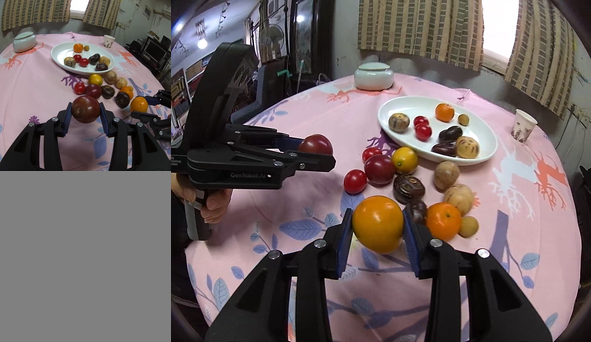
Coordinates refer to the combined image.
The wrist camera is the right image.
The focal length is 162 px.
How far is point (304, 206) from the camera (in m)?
0.193
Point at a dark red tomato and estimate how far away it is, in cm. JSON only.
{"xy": [379, 169], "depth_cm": 20.2}
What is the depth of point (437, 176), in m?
0.207
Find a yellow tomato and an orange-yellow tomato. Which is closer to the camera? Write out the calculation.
Yellow tomato: at (405, 161), depth ≈ 21.3 cm
Orange-yellow tomato: at (377, 223), depth ≈ 9.7 cm
Depths: 9.7 < 21.3
Closer to the camera: orange-yellow tomato
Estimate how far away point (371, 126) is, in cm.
32.4
